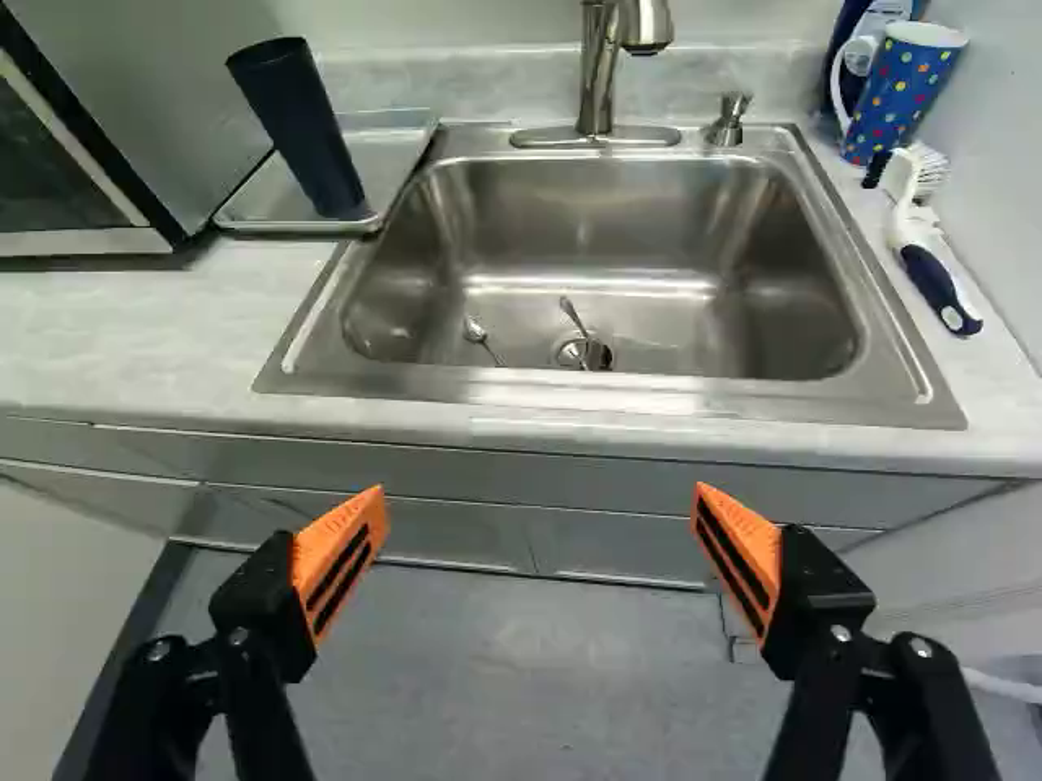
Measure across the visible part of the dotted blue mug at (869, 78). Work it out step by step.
True size ~ 13.3 cm
Opposite edges: (833, 60), (927, 109)
Apparent size = sqrt((927 - 833)**2 + (109 - 60)**2) = 106 px
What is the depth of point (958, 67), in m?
0.409
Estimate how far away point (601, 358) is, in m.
0.641
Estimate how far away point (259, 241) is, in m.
0.499
